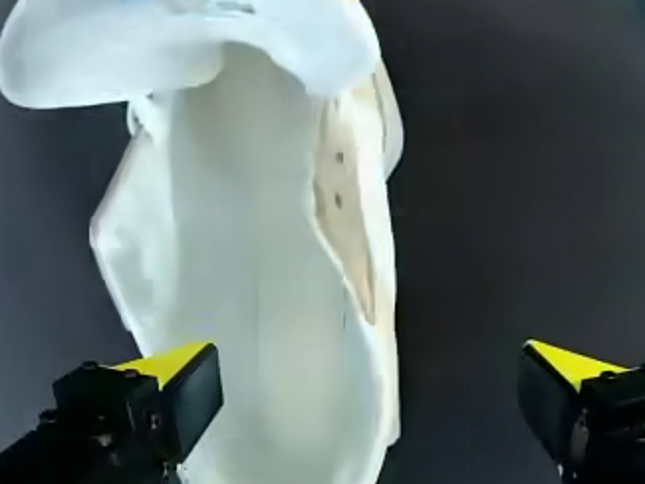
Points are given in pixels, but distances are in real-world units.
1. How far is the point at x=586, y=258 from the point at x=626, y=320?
Roughly 4.9 cm.
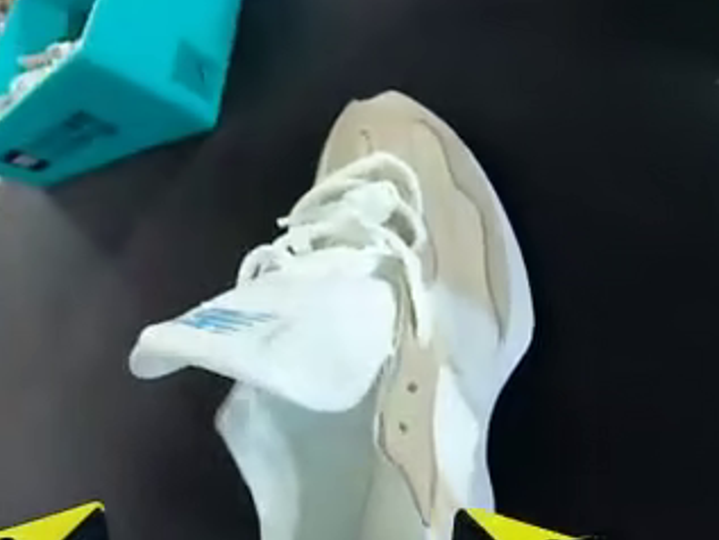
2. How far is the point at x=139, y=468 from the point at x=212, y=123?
Roughly 30.6 cm.
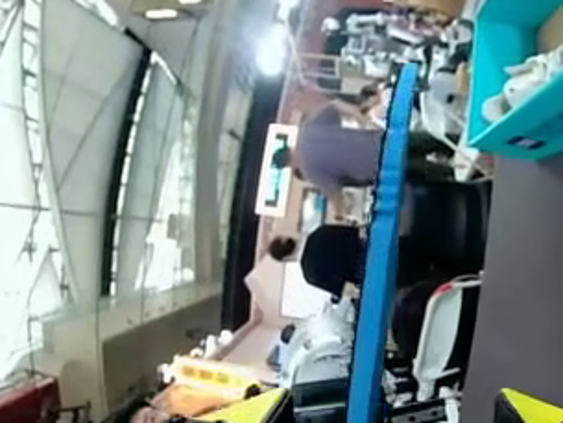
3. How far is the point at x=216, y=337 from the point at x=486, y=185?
Roughly 650.6 cm.
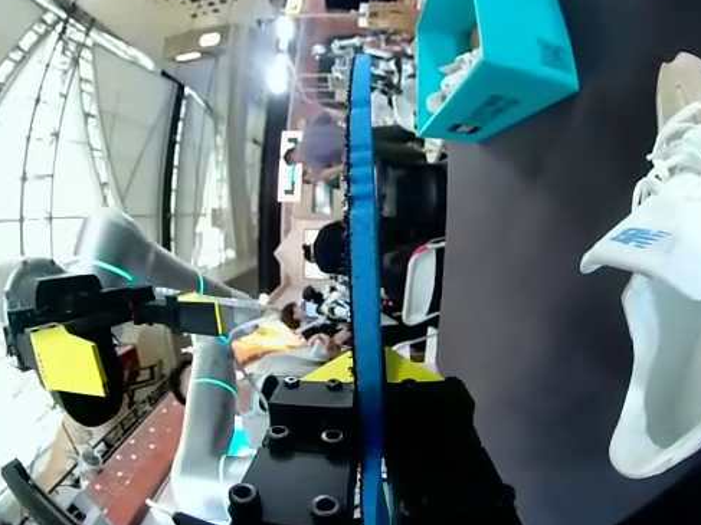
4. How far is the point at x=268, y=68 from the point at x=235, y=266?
Roughly 472.9 cm.
